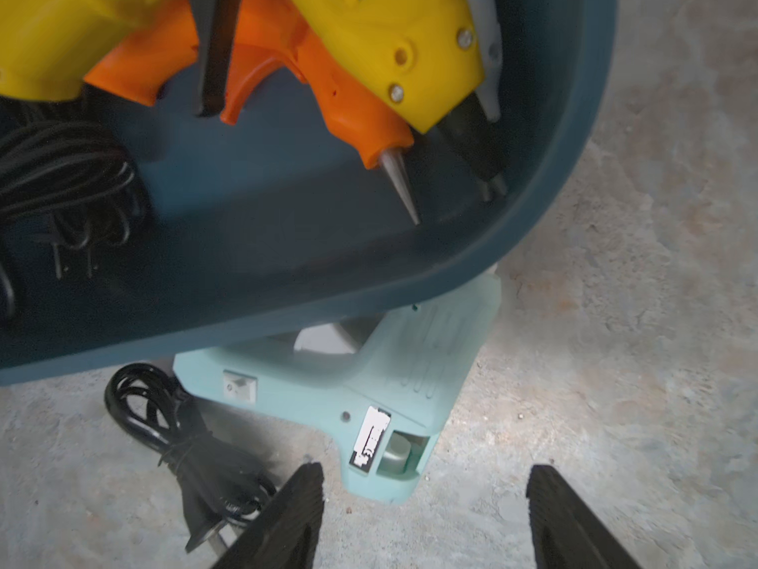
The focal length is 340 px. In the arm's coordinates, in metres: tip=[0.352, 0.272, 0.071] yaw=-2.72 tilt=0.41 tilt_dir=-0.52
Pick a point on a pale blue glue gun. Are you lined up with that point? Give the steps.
Pale blue glue gun: at (374, 395)
Spot straight below the gripper: (448, 417)
Error right in the image ≈ -0.029 m
Error up in the image ≈ 0.005 m
Image right, in the arm's axes = (cos(yaw), sin(yaw)) = (cos(-2.72), sin(-2.72)) = (-0.912, -0.409)
Image up, in the arm's axes = (-sin(yaw), cos(yaw)) = (0.409, -0.912)
Move = error right * image right + error up * image up = -0.029 * (-0.912, -0.409) + 0.005 * (0.409, -0.912) = (0.028, 0.007) m
Goal = tip + move = (0.352, 0.272) + (0.028, 0.007) = (0.380, 0.279) m
Distance to move = sqrt(0.028^2 + 0.007^2) = 0.029 m
Lined up (within 0.02 m)? 0.029 >= 0.02, so no
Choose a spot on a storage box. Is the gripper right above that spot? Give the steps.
Storage box: at (219, 333)
Spot straight below the gripper: (448, 417)
Error right in the image ≈ -0.055 m
Error up in the image ≈ 0.039 m
Image right, in the arm's axes = (cos(yaw), sin(yaw)) = (cos(-2.72), sin(-2.72)) = (-0.912, -0.409)
Image up, in the arm's axes = (-sin(yaw), cos(yaw)) = (0.409, -0.912)
Move = error right * image right + error up * image up = -0.055 * (-0.912, -0.409) + 0.039 * (0.409, -0.912) = (0.066, -0.013) m
Goal = tip + move = (0.352, 0.272) + (0.066, -0.013) = (0.418, 0.259) m
Distance to move = sqrt(0.066^2 + (-0.013)^2) = 0.067 m
Lined up (within 0.02 m)? 0.067 >= 0.02, so no
